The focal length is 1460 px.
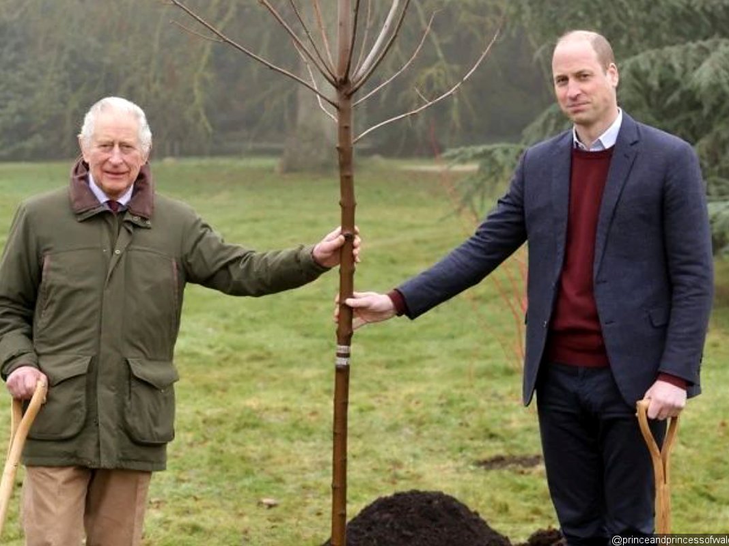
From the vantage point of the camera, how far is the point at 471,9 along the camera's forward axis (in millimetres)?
24333

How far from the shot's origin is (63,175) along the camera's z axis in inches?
1013

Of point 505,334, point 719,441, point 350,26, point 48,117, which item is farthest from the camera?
point 48,117

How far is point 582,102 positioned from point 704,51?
9606 millimetres

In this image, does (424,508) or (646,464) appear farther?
(424,508)

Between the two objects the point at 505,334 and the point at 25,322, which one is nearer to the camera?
the point at 25,322

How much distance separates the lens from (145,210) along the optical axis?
401 cm

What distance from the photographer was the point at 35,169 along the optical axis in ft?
87.7

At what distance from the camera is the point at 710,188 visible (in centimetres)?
1290

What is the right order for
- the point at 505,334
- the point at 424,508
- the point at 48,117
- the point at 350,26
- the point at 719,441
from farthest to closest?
the point at 48,117 → the point at 505,334 → the point at 719,441 → the point at 424,508 → the point at 350,26

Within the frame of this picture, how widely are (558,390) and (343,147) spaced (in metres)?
0.90

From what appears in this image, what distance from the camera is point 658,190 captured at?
3.77 meters

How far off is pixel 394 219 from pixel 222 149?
1224 cm

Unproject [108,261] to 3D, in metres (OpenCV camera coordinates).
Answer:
(-0.69, -0.03, 3.95)

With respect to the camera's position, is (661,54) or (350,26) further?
(661,54)

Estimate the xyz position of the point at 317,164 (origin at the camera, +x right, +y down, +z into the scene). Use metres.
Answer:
(-0.87, -2.00, 26.77)

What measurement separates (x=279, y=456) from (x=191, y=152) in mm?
24319

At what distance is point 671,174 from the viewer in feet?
12.4

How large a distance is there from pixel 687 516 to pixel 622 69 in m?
6.54

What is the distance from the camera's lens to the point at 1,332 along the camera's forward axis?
3994 mm

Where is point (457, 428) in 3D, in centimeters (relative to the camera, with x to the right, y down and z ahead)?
(56, 94, 884)

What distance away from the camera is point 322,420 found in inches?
358

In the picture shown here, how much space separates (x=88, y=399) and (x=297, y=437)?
4725 mm
